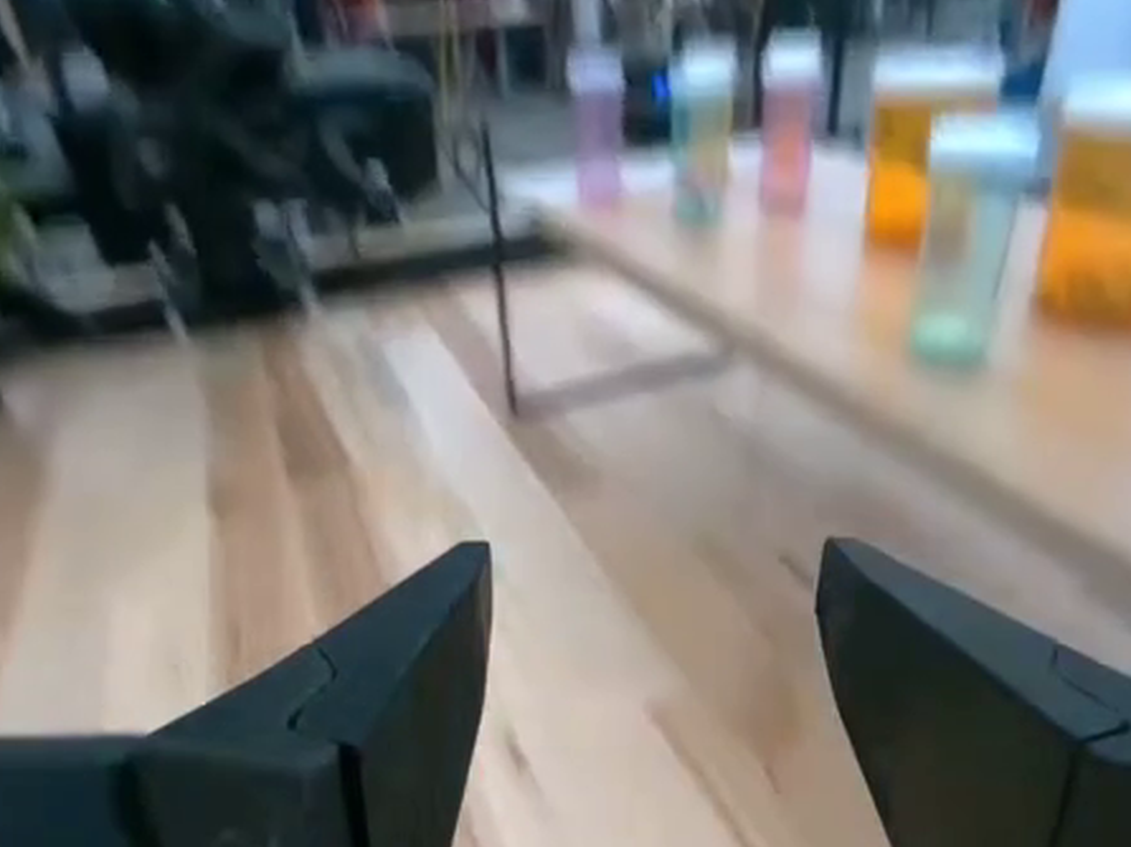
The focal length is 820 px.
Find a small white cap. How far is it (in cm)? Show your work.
Pixel: (916, 72)
Edge pixels: (873, 72), (1002, 72)
Apparent size = 1002 - 873 = 129 px
Actual size ≈ 4.4 cm
Distance from the camera = focal length × actual size / apparent size = 820 × 4.4 / 129 = 28.0 cm
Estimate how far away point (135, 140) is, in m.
0.470
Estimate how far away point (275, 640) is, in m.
0.361
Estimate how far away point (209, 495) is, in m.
0.464
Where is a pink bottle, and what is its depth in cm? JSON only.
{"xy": [597, 79], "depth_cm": 39.4}
